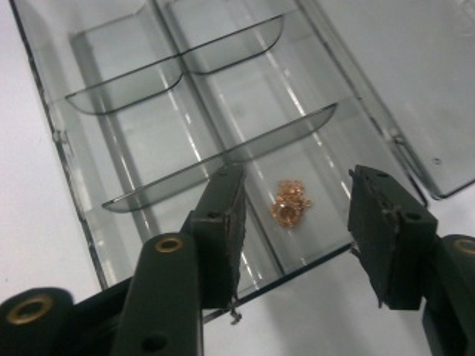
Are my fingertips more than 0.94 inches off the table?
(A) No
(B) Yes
(B)
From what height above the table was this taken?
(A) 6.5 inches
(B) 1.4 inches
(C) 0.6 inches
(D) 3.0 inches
(A)
